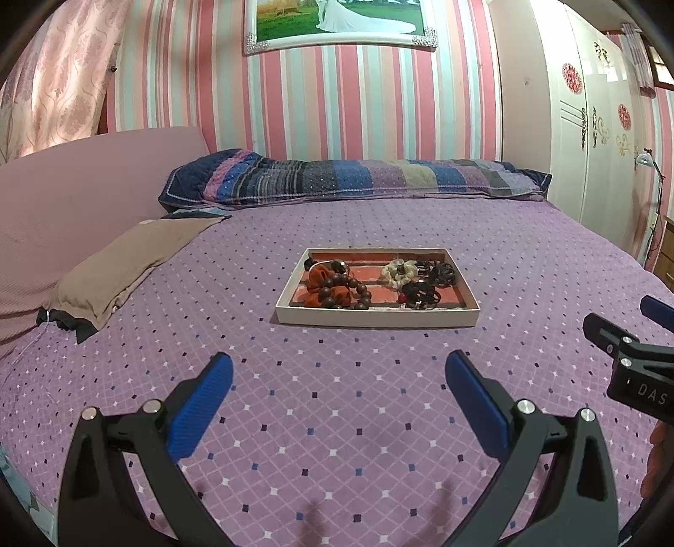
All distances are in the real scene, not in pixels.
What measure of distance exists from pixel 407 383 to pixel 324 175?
1.101m

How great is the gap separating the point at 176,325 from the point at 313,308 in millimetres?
272

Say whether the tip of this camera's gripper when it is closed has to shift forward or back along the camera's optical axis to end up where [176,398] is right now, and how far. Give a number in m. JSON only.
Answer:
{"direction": "back", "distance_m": 0.060}

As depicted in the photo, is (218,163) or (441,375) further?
(218,163)

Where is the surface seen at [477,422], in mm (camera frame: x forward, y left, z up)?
(73, -51, -53)

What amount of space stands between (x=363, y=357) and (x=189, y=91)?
2.174 m

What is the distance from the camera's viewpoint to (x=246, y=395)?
0.960ft

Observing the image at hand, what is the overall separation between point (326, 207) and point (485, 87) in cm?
167.2

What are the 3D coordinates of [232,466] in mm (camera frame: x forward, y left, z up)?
(204, 112, -203)

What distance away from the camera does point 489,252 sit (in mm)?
627

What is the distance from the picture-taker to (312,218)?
3.137 ft

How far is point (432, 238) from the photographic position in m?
0.716

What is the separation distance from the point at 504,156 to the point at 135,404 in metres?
2.349

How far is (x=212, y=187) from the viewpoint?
3.942ft

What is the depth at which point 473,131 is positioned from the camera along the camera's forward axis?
1541 mm

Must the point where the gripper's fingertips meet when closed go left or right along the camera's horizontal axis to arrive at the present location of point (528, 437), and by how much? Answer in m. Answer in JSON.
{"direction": "right", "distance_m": 0.054}

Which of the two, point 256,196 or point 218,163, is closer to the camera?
point 256,196

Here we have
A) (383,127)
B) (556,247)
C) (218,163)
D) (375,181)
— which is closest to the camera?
(556,247)

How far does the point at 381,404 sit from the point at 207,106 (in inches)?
83.66

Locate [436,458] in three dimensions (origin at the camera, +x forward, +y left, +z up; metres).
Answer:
(0.207, -0.103, -0.191)

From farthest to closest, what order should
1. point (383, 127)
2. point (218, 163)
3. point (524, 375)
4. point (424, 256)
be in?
point (383, 127), point (218, 163), point (424, 256), point (524, 375)

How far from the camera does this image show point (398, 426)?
9.80 inches

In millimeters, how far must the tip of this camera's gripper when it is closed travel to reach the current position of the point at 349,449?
179

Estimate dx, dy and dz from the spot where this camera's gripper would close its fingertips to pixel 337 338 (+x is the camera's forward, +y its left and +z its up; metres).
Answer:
(0.259, 0.000, -0.060)

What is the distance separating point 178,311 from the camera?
1.508ft

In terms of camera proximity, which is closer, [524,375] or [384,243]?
[524,375]

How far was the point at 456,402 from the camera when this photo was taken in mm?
266
